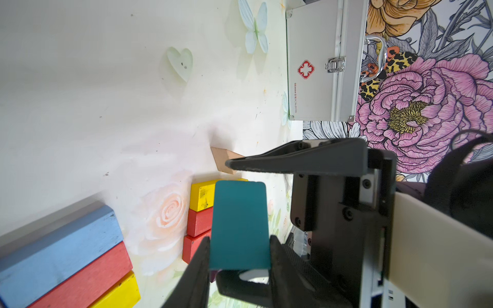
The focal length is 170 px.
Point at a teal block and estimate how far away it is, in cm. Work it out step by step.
Pixel: (240, 250)
Edge pixels: (212, 225), (267, 225)
Size in pixels = 267 - 212 = 55 px
True size: about 3.1 cm
Distance from the camera = focal length * true size / size in pixels = 170 * 3.1 / 55 = 9.6 cm
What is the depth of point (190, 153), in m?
0.22
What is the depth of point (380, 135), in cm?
60.0
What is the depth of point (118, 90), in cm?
14.5
